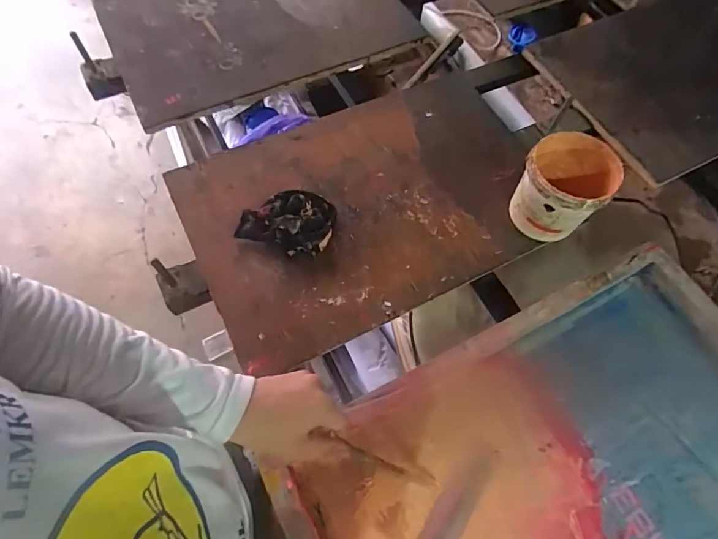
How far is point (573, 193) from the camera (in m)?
0.60
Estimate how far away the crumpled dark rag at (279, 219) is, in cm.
67.6
